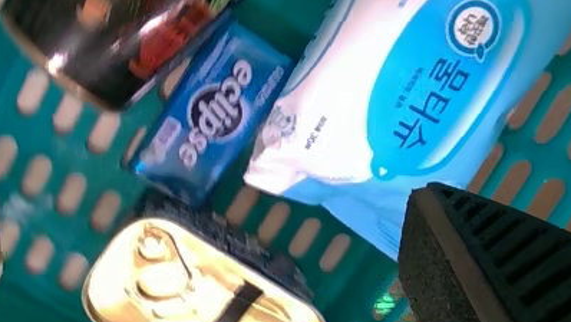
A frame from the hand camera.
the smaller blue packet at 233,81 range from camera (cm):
23
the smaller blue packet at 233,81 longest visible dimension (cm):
8
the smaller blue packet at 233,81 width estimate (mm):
38
